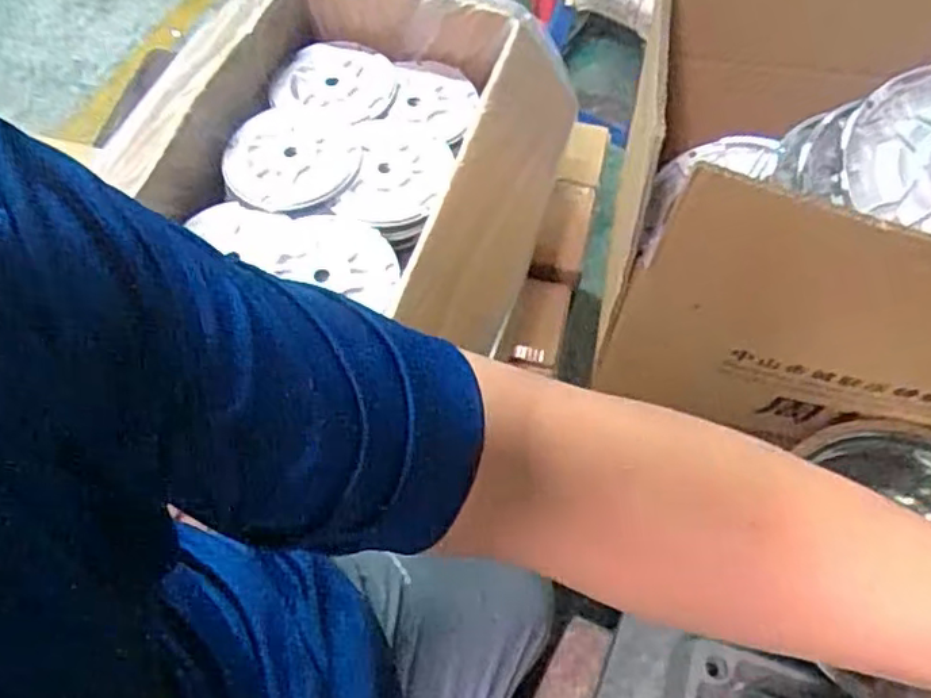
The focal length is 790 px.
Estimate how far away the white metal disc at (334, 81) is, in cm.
87.8
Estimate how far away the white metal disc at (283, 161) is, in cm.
81.9
